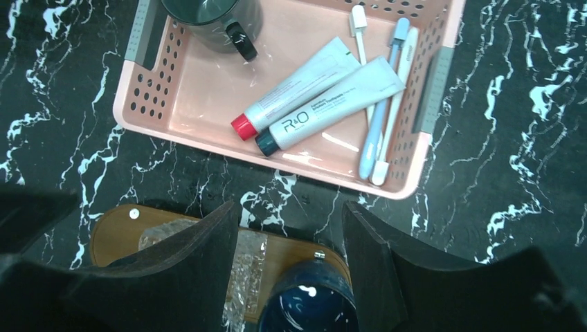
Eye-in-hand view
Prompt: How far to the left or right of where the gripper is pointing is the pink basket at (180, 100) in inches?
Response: Left: 5.1 inches

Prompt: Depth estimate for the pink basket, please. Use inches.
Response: 14.4 inches

